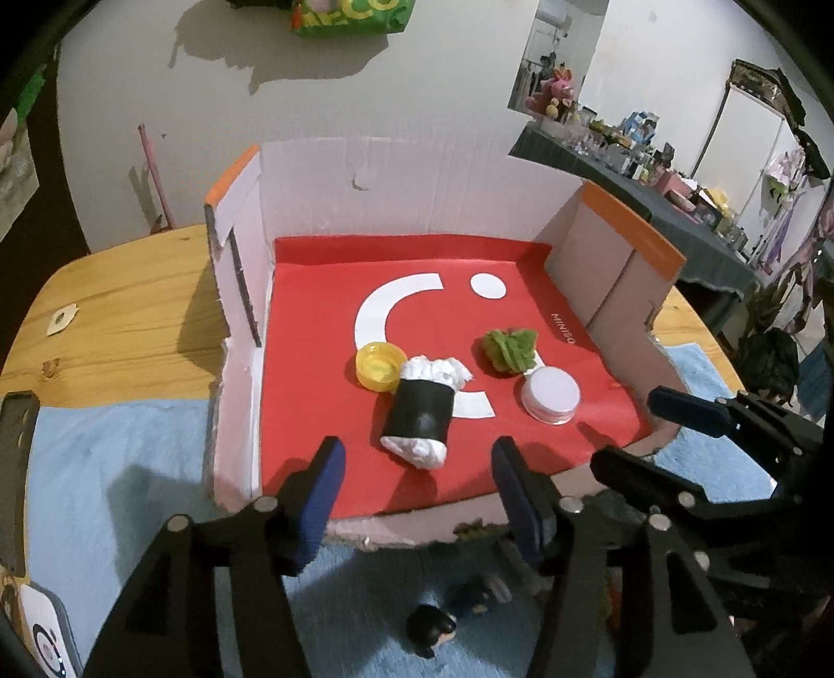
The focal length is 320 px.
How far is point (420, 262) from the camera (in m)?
0.271
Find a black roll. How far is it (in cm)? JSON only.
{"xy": [421, 412], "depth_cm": 15.7}
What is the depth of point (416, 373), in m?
0.170
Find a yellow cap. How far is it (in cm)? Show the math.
Location: (379, 365)
Opposite edges: (369, 390), (386, 342)
Size in the image = √((386 - 369)² + (390 - 342)²) = 51 px
True size ≈ 3.1 cm
Depth = focal length × true size / size in the image = 320 × 3.1 / 51 = 19.5 cm
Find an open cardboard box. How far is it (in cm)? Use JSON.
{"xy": [313, 172], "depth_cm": 19.1}
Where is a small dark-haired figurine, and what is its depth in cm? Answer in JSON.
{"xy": [433, 624], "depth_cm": 10.3}
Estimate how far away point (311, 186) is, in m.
0.199
